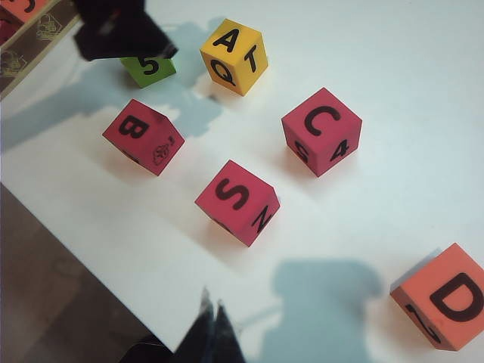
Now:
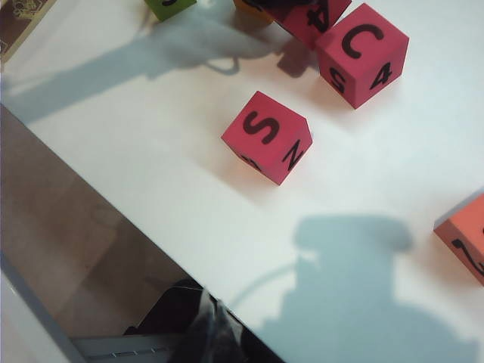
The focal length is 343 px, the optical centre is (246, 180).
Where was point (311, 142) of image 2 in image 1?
[279, 206]
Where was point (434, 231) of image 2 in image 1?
[390, 294]
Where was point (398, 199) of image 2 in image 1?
[357, 262]
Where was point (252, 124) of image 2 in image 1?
[224, 190]
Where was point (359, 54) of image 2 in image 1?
[319, 132]
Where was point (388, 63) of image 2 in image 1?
[345, 140]
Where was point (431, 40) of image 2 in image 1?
[382, 119]
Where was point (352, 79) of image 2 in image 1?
[313, 153]
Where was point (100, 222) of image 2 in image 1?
[64, 273]
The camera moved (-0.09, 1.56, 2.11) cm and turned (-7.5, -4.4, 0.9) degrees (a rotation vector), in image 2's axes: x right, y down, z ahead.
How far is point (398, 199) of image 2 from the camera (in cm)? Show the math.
In image 1: (357, 262)
Lens distortion: small
Corrected for the turn = (357, 262) rotated by (7.5, 4.4, -0.9) degrees = (385, 215)
Shift in y = 215 - 199 = 16 px
Pixels from centre = 215 - 180 = 35 px
Depth = (focal length * move down - pixels from centre * move ahead) / shift = (343 * 1.56 - 35 * 2.11) / 16 = (535.08 - 73.85) / 16 = 461.23 / 16 = 28.8 cm
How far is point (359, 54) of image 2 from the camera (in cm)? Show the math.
In image 1: (319, 132)
Lens distortion: small
Corrected for the turn = (319, 132) rotated by (7.5, 4.4, -0.9) degrees = (348, 82)
Shift in y = 82 - 54 = 28 px
Pixels from centre = 82 - 180 = -98 px
Depth = (focal length * move down - pixels from centre * move ahead) / shift = (343 * 1.56 - (-98) * 2.11) / 28 = (535.08 - (-206.78)) / 28 = 741.86 / 28 = 26.5 cm
